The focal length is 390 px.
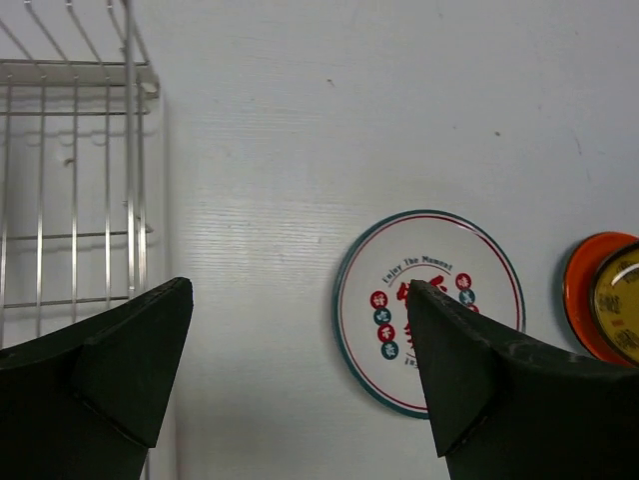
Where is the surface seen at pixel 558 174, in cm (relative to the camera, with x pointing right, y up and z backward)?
(29.4, 8.3, -46.3)

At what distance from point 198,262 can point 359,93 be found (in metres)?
0.25

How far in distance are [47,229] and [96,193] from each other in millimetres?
51

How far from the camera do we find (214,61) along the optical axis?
1.342ft

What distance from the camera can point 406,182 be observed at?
42.5 cm

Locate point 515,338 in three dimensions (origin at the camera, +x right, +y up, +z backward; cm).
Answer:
(4.6, -2.1, -8.8)

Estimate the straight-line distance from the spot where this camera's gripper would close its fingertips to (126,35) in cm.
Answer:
21.7

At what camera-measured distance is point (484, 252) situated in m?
0.40

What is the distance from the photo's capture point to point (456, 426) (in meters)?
0.10

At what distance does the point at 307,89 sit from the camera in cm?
42.2

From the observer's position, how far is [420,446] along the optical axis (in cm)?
38.1

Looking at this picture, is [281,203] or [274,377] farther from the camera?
[281,203]

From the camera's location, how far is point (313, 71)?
1.402 feet

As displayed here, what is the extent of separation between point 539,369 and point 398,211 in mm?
363

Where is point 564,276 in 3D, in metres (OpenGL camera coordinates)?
(0.274, -0.035, -0.421)

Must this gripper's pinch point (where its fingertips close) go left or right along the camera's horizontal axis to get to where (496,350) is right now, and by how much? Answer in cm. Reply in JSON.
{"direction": "right", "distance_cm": 4.3}

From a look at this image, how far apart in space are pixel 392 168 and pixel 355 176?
43 mm

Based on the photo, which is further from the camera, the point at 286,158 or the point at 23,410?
the point at 286,158

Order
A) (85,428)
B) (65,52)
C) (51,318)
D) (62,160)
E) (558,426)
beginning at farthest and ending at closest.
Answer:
1. (65,52)
2. (62,160)
3. (51,318)
4. (85,428)
5. (558,426)

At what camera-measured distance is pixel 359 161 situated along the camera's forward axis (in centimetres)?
41.9

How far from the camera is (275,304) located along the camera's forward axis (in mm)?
379

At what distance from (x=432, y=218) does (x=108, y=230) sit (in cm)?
30.7

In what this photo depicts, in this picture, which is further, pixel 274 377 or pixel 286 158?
pixel 286 158

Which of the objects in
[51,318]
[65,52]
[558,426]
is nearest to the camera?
[558,426]

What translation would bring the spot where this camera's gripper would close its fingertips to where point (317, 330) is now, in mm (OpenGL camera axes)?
(10, -67, -232)

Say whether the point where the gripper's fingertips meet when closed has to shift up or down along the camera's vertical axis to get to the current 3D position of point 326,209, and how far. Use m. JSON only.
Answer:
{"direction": "up", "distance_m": 0.052}

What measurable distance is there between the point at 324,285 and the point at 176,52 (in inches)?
11.21
